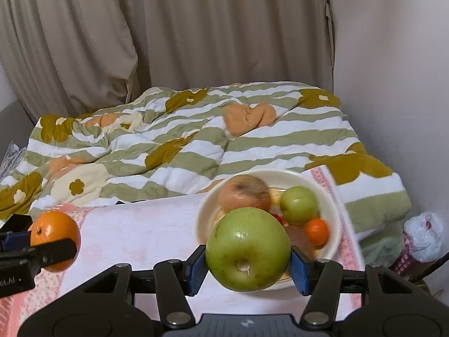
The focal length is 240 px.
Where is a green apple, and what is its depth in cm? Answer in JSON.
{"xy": [247, 255], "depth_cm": 11.5}
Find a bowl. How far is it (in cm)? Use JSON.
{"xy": [275, 178], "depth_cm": 38.1}
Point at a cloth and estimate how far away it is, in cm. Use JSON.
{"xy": [144, 234], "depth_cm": 35.5}
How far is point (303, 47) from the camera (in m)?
1.184
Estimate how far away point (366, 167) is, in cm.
51.8
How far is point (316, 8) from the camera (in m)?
0.952
